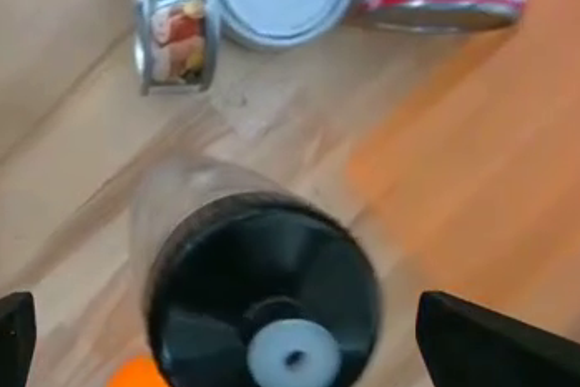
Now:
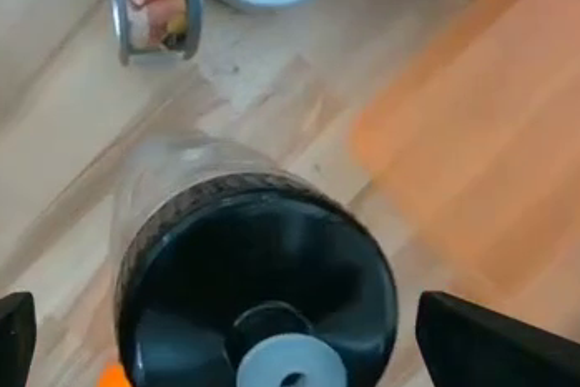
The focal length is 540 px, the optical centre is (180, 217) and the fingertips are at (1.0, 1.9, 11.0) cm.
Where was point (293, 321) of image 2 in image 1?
[295, 313]
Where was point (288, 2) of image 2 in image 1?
[293, 43]
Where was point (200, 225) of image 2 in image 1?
[218, 233]
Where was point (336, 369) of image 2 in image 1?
[331, 349]
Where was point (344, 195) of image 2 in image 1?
[341, 219]
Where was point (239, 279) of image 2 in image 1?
[252, 276]
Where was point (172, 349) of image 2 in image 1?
[193, 336]
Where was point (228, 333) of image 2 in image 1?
[241, 323]
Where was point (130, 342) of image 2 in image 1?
[158, 329]
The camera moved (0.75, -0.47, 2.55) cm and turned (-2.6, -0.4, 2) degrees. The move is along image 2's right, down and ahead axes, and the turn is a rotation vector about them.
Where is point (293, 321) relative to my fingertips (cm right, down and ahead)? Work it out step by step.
Same point in image 1: (295, 313)
Lens distortion: small
Corrected for the turn = (295, 313) rotated by (2.6, 0.4, -2) degrees = (301, 284)
Shift in y = 284 - 321 = -37 px
Pixels from centre = 284 - 217 = 67 px
Depth = (focal length · move down - pixels from centre · move ahead) / shift = (540 · (-0.47) - 67 · 2.55) / (-37) = (-253.8 - 170.85) / (-37) = -424.65 / (-37) = 11.5 cm
Right of the camera = (x - centre x) · depth / focal length = (293 - 180) · 11.5 / 540 = 2.4 cm
Down from the camera = (y - centre y) · depth / focal length = (321 - 217) · 11.5 / 540 = 2.2 cm
From the fingertips = (right, down, depth) - fingertips = (2.4, 2.2, 11.5) - (1.0, 1.9, 11.0) = (1.4, 0.3, 0.5) cm
Between the fingers? yes
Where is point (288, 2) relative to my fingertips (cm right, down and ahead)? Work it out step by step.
Same point in image 1: (293, 43)
Lens distortion: small
Corrected for the turn = (293, 43) rotated by (2.6, 0.4, -2) degrees = (292, 11)
Shift in y = 11 - 2 = 9 px, too small to triangulate
Depth ≈ 27.5 cm
Right of the camera = (x - centre x) · depth / focal length = (288 - 180) · 27.5 / 540 = 5.5 cm
Down from the camera = (y - centre y) · depth / focal length = (2 - 217) · 27.5 / 540 = -10.9 cm
From the fingertips = (right, down, depth) - fingertips = (5.5, -10.9, 27.5) - (1.0, 1.9, 11.0) = (4.5, -12.8, 16.5) cm
Between the fingers? no
